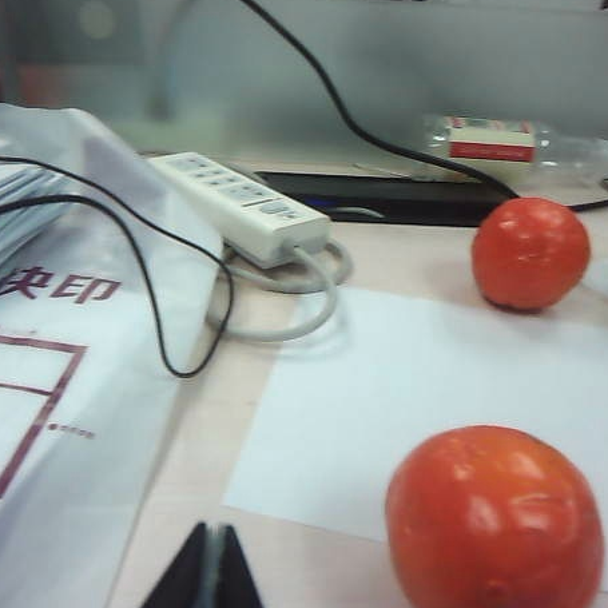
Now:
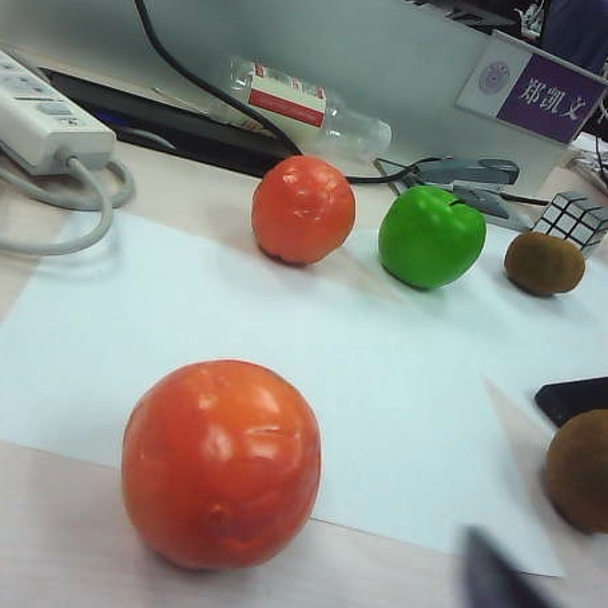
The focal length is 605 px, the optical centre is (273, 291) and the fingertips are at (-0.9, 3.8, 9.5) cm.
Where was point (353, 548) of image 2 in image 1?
out of view
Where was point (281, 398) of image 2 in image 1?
[543, 463]
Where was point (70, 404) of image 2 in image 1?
[328, 479]
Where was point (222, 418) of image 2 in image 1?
[483, 489]
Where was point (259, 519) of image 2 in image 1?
[542, 594]
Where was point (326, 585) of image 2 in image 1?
out of view
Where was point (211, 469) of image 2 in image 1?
[481, 543]
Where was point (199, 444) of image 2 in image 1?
[463, 517]
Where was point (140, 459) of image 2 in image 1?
[406, 533]
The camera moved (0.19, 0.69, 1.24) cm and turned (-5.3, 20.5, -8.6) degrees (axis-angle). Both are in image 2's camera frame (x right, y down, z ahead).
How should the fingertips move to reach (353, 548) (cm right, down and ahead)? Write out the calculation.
Same point in image 1: out of view, so can't triangulate
Depth ≈ 27.1 cm
Right of the camera = (x - centre x) · depth / focal length = (353 - 273) · 27.1 / 605 = 3.6 cm
Down from the camera = (y - centre y) · depth / focal length = (548 - 291) · 27.1 / 605 = 11.5 cm
Offset = (right, down, depth) - fingertips = (3.6, 11.5, 27.1) - (-0.9, 3.8, 9.5) = (4.5, 7.7, 17.6) cm
Between the fingers? no
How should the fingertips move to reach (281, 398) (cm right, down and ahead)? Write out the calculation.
Same point in image 1: (543, 463)
Lens distortion: small, but there's too little parallax to triangulate reliably
Depth ≈ 22.3 cm
Right of the camera = (x - centre x) · depth / focal length = (281 - 273) · 22.3 / 605 = 0.3 cm
Down from the camera = (y - centre y) · depth / focal length = (398 - 291) · 22.3 / 605 = 3.9 cm
Offset = (right, down, depth) - fingertips = (0.3, 3.9, 22.3) - (-0.9, 3.8, 9.5) = (1.2, 0.1, 12.8) cm
Between the fingers? no
